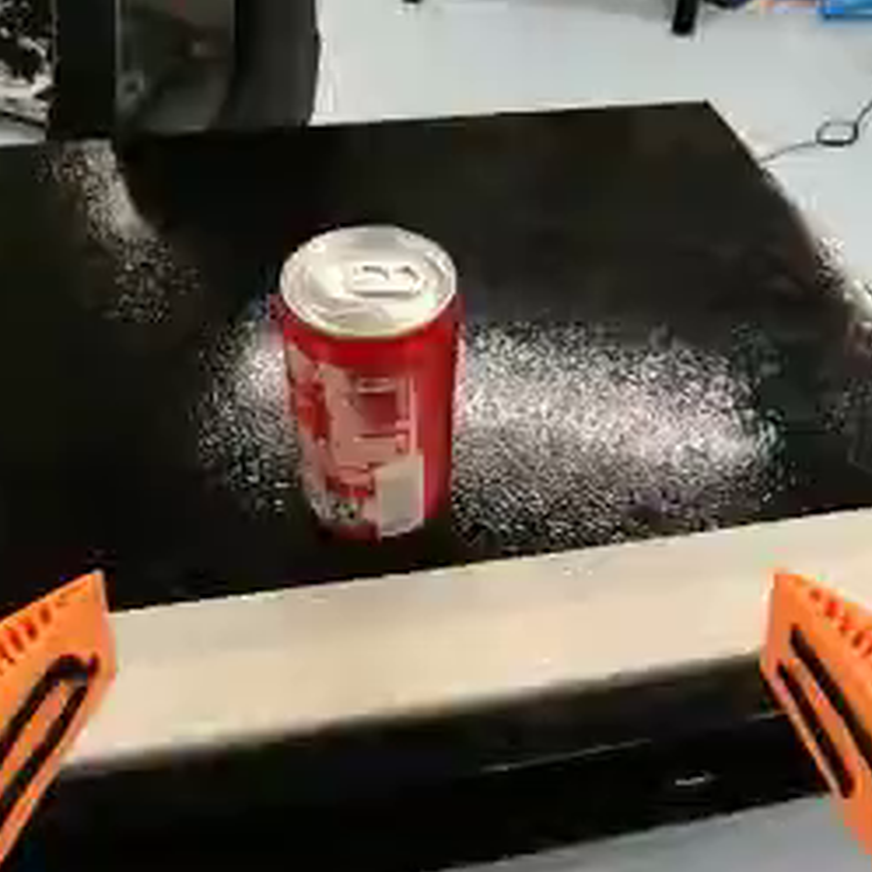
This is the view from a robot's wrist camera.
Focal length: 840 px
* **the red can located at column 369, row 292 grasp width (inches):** 2.1
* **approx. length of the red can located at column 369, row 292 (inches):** 4.4
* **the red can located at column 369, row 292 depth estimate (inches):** 10.4
